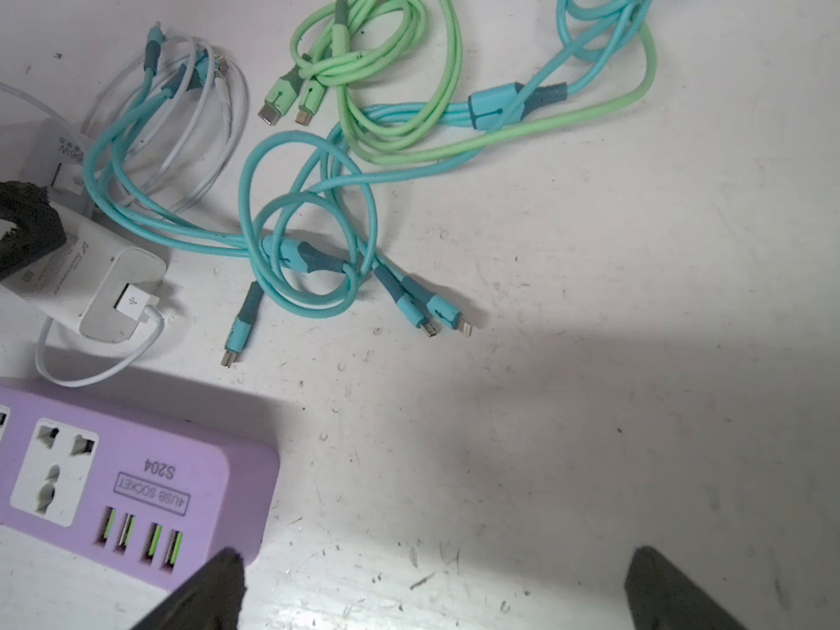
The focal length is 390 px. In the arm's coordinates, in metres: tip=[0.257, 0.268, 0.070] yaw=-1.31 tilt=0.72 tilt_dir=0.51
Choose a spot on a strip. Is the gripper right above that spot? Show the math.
Strip: pixel (81, 466)
Going straight down, the gripper lands at: (467, 518)
Offset right in the image: about -0.149 m
Offset up in the image: about 0.018 m
Image right, in the arm's axes = (cos(yaw), sin(yaw)) = (cos(-1.31), sin(-1.31)) = (0.258, -0.966)
Image up, in the arm's axes = (-sin(yaw), cos(yaw)) = (0.966, 0.258)
Move = offset right * image right + offset up * image up = -0.149 * (0.258, -0.966) + 0.018 * (0.966, 0.258) = (-0.021, 0.149) m
Target = tip + move = (0.257, 0.268) + (-0.021, 0.149) = (0.236, 0.417) m
Distance to move = sqrt((-0.021)^2 + 0.149^2) = 0.150 m
Lined up (within 0.02 m)? 0.150 >= 0.02, so no
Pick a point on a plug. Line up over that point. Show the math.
Plug: pixel (87, 278)
Going straight down, the gripper lands at: (467, 518)
Offset right in the image: about -0.168 m
Offset up in the image: about 0.096 m
Image right, in the arm's axes = (cos(yaw), sin(yaw)) = (cos(-1.31), sin(-1.31)) = (0.258, -0.966)
Image up, in the arm's axes = (-sin(yaw), cos(yaw)) = (0.966, 0.258)
Move = offset right * image right + offset up * image up = -0.168 * (0.258, -0.966) + 0.096 * (0.966, 0.258) = (0.049, 0.187) m
Target = tip + move = (0.257, 0.268) + (0.049, 0.187) = (0.306, 0.455) m
Distance to move = sqrt(0.049^2 + 0.187^2) = 0.193 m
Lined up already (within 0.02 m)? 0.193 >= 0.02, so no
